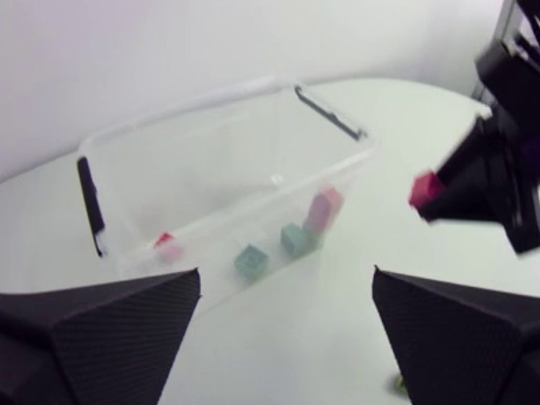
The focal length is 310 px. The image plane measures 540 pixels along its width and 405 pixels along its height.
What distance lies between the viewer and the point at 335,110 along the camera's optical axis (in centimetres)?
35.5

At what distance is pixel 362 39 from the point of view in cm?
73.2

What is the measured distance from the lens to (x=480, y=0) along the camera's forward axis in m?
0.782

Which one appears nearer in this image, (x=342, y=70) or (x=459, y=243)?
(x=459, y=243)

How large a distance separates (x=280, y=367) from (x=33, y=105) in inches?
24.36

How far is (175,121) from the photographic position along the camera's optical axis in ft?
1.132

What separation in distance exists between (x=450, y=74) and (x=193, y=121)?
1.107m

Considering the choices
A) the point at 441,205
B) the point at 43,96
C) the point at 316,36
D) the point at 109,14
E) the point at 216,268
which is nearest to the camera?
the point at 441,205

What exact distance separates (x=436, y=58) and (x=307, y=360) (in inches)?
41.78

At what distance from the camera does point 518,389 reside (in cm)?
3.1

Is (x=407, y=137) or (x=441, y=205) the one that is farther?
(x=407, y=137)

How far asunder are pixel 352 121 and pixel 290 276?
20.8 centimetres

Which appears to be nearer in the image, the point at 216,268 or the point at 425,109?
the point at 216,268

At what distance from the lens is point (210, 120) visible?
14.65 inches

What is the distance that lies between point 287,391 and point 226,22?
637 mm

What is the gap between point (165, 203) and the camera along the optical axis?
1.306ft

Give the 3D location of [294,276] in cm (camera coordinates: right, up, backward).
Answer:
(3.2, -9.6, -39.5)

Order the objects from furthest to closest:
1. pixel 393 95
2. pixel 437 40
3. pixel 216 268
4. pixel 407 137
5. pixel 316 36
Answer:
1. pixel 437 40
2. pixel 393 95
3. pixel 316 36
4. pixel 407 137
5. pixel 216 268

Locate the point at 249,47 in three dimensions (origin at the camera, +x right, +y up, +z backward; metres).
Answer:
(-0.048, 0.338, -0.619)

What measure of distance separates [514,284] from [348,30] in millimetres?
686

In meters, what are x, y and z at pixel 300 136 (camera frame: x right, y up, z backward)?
(0.042, 0.091, -0.423)

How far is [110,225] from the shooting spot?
245 mm

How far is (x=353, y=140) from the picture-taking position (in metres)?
0.335
